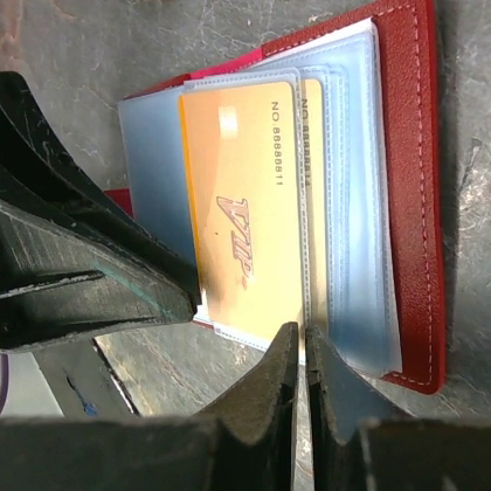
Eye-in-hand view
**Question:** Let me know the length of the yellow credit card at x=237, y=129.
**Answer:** 8.5cm

